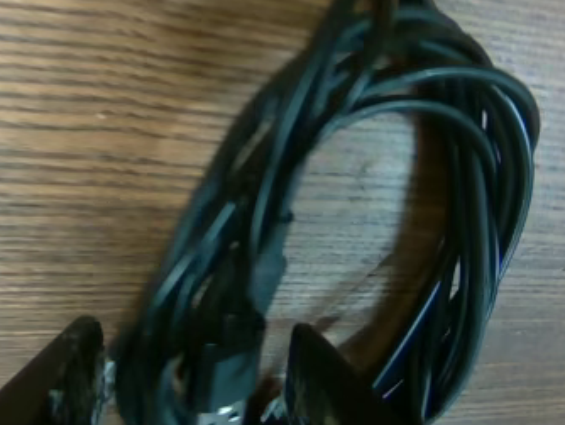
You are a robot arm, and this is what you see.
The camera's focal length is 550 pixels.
### Once the picture is rotated 180 degrees, which would have the larger top-origin y pixel value, the coil at 455,170 or the USB plug at 219,420?
the coil

### In a y-up frame laid over the photo, is the y component of the offset vector from the USB plug at 219,420 toward the coil at 455,170 positive or negative?
positive

### From the viewpoint of someone looking back toward the camera, is the coil at 455,170 right of the USB plug at 219,420?
no

